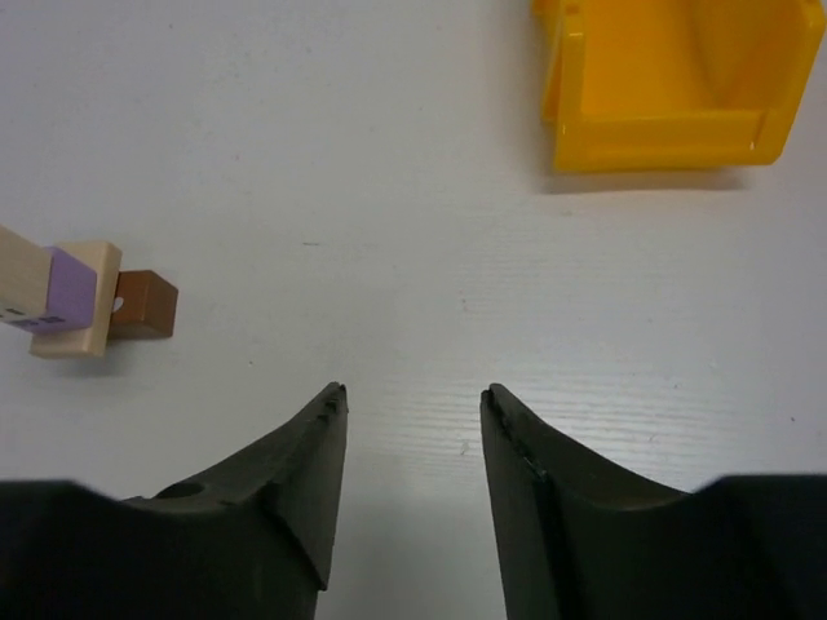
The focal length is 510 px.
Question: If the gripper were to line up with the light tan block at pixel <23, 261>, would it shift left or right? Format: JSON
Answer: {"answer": "left"}

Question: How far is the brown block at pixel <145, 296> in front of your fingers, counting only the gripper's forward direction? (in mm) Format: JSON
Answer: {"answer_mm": 98}

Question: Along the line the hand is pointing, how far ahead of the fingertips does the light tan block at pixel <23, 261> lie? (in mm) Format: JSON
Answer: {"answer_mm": 68}

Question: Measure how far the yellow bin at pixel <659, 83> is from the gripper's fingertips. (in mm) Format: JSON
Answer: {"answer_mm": 285}

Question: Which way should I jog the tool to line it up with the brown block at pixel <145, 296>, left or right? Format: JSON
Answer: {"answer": "left"}

